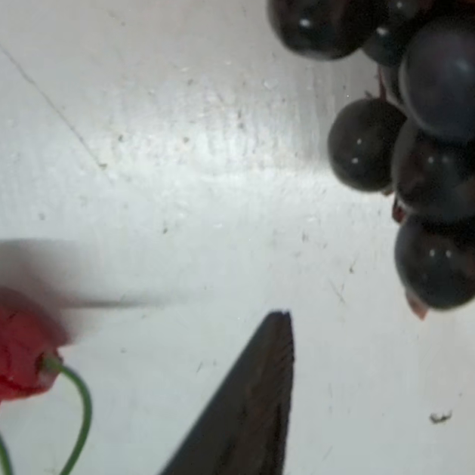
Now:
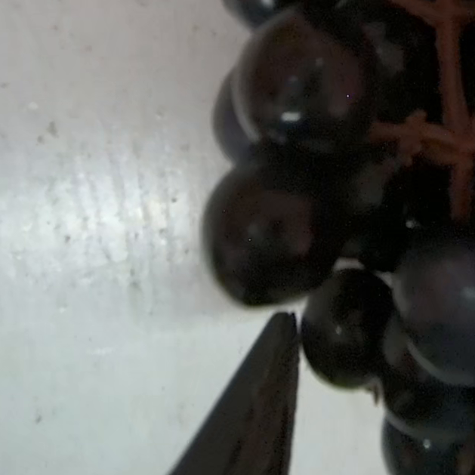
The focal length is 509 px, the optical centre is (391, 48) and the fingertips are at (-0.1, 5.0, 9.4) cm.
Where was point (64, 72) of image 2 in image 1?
out of view
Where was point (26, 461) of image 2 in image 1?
[156, 263]
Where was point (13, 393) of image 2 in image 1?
[147, 206]
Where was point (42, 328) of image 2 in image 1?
[168, 154]
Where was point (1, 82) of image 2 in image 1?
out of view
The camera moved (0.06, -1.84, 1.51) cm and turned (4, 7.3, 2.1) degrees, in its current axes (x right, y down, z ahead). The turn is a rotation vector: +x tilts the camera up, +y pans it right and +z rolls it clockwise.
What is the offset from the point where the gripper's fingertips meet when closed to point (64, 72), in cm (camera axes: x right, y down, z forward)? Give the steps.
In image 1: out of view, so can't triangulate
Depth by eye ≈ 9.9 cm
Right of the camera = (x - centre x) × depth / focal length = (64 - 391) × 9.9 / 509 = -6.4 cm
Down from the camera = (y - centre y) × depth / focal length = (72 - 48) × 9.9 / 509 = 0.5 cm
Offset = (right, down, depth) - fingertips = (-6.4, 0.5, 9.9) - (-0.1, 5.0, 9.4) = (-6.3, -4.5, 0.5) cm
Would closing now pinch that exact spot? no
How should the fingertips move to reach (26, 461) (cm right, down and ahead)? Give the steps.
In image 1: (156, 263)
Lens distortion: small
With the camera's turn undone = (156, 263) rotated by (-4, -7.3, -2.1) degrees = (72, 335)
Shift in y = 335 - 461 = -126 px
Pixels from centre = 335 - 48 = 287 px
Depth = (focal length × move down - pixels from centre × move ahead) / shift = (509 × (-1.84) - 287 × 1.51) / (-126) = (-936.56 - 433.37) / (-126) = -1369.93 / (-126) = 10.9 cm
Right of the camera ≈ -7.8 cm
Down from the camera ≈ 8.3 cm
Offset = (right, down, depth) - fingertips = (-7.8, 8.3, 10.9) - (-0.1, 5.0, 9.4) = (-7.7, 3.3, 1.5) cm
Would closing now pinch that exact spot? no
